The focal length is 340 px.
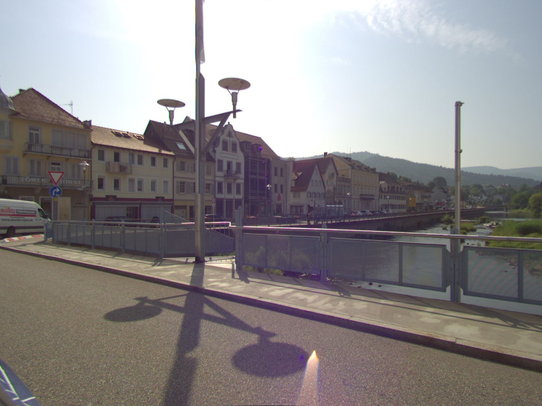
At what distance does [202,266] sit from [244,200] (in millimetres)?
35782

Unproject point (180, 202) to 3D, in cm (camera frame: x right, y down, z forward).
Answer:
(-1267, -5, 4690)

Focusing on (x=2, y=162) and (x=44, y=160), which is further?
(x=44, y=160)

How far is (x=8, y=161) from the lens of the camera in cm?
3100

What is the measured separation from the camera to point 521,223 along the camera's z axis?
5710cm

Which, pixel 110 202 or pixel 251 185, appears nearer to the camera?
pixel 110 202

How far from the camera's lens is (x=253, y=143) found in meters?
67.8

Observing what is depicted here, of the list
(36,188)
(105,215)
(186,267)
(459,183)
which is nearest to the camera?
(459,183)

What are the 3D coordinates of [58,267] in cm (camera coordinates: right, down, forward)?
(-584, 173, 925)

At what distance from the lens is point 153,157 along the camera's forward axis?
43.7 metres

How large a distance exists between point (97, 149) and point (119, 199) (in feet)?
19.6

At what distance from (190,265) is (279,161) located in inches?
1680

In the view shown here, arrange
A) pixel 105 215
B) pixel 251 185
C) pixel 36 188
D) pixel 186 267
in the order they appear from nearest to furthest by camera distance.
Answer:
1. pixel 186 267
2. pixel 36 188
3. pixel 105 215
4. pixel 251 185

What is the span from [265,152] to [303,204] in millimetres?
14991

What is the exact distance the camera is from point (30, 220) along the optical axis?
24955 mm

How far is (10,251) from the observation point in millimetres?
13146

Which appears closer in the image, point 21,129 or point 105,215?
point 21,129

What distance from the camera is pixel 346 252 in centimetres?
626

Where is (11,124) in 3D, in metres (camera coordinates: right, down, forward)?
(-24.03, -7.06, 31.09)

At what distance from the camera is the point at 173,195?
4600cm

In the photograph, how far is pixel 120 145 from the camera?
1590 inches

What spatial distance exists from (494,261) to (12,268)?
35.9 feet

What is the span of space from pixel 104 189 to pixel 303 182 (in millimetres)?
46843
